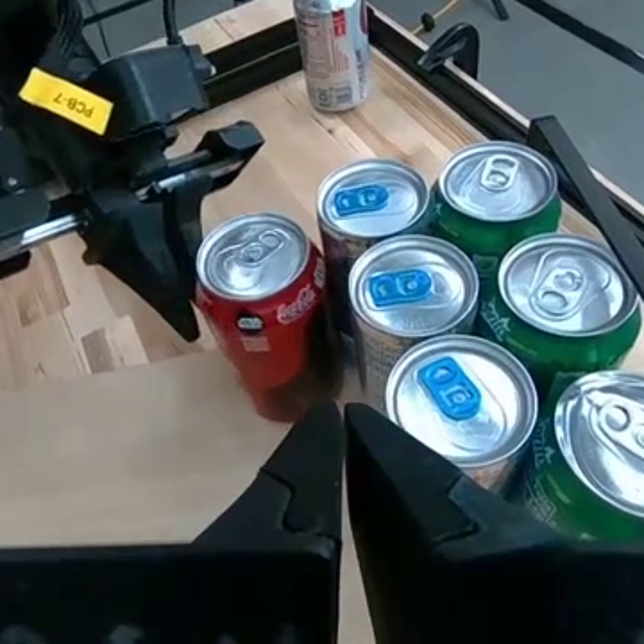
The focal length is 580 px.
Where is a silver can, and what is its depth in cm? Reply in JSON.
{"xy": [460, 390], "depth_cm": 20.6}
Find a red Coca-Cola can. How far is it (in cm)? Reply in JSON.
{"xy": [262, 305], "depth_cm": 25.4}
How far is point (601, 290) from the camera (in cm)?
23.3
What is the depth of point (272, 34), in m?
0.681
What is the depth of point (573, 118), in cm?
183.6
